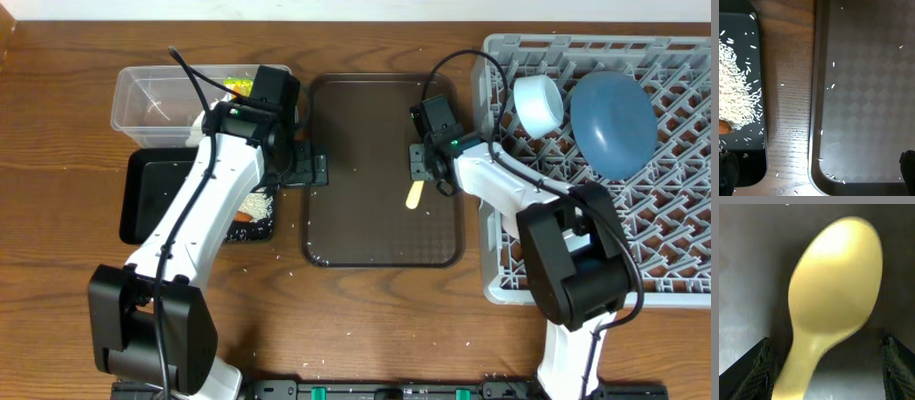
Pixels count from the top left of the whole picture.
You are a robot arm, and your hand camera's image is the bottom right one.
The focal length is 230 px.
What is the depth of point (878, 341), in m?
0.10
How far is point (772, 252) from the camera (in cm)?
9.8
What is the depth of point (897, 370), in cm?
7.5
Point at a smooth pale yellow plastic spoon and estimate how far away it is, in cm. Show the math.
Pixel: (834, 281)
Edge pixels: (788, 304), (867, 318)
Size in the image = sqrt((867 - 788)^2 + (318 - 304)^2) = 80 px
Real size ≈ 3.1 cm
Depth = focal length * real size / size in the image = 230 * 3.1 / 80 = 8.9 cm
